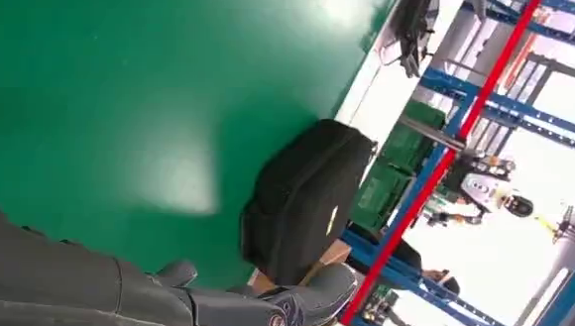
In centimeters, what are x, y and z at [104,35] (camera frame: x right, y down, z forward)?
(-13.0, -9.1, 29.8)

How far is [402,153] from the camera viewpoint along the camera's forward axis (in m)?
2.539

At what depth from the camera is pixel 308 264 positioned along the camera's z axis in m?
0.765

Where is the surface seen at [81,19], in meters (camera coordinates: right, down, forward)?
(-0.136, -0.095, 0.277)

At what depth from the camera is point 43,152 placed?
11.66 inches

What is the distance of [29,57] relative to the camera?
0.256 meters

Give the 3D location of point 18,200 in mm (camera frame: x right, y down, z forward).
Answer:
(-197, 27, 295)

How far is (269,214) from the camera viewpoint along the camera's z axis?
64.6 centimetres

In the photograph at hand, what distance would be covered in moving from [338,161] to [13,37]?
1.587 feet

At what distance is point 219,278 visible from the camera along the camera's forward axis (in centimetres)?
71.3

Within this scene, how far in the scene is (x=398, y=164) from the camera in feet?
8.313

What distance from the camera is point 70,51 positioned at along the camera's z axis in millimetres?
281

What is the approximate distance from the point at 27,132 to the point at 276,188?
1.278 feet

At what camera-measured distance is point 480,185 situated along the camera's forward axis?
3.950 m

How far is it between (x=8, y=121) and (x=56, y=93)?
3.7 cm

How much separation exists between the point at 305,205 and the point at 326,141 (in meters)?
0.113
